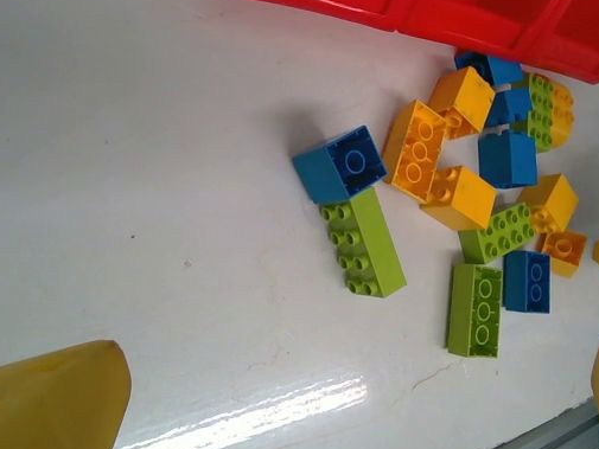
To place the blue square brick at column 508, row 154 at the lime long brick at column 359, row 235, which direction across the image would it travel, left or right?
left

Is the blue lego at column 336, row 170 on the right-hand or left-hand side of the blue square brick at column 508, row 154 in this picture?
left

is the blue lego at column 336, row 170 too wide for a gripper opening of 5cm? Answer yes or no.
No

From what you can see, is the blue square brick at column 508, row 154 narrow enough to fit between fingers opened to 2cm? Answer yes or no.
No

